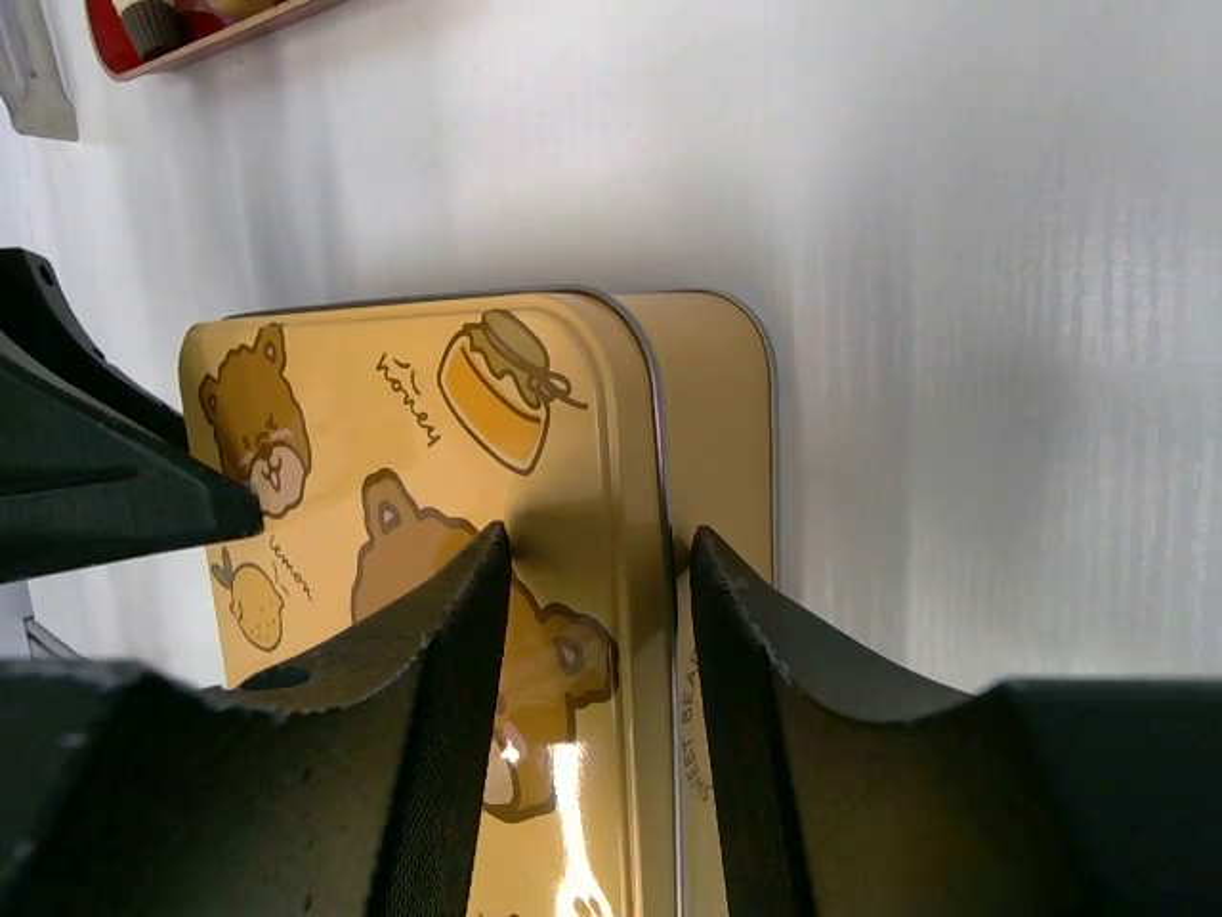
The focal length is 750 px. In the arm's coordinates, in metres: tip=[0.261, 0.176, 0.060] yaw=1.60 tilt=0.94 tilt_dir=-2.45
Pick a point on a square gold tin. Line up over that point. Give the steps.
Square gold tin: pixel (600, 421)
Where the gripper would land: (599, 547)
Error right in the image: about 0.009 m
Error up in the image: about 0.027 m
Image right, in the arm's axes = (cos(yaw), sin(yaw)) = (cos(1.60), sin(1.60)) = (-0.029, 1.000)
Image up, in the arm's axes = (-sin(yaw), cos(yaw)) = (-1.000, -0.029)
Move = error right * image right + error up * image up = 0.009 * (-0.029, 1.000) + 0.027 * (-1.000, -0.029) = (-0.027, 0.008) m
Goal = tip + move = (0.261, 0.176) + (-0.027, 0.008) = (0.234, 0.184) m
Length of the move = sqrt((-0.027)^2 + 0.008^2) = 0.028 m
Lined up already (within 0.02 m)? 0.028 >= 0.02, so no
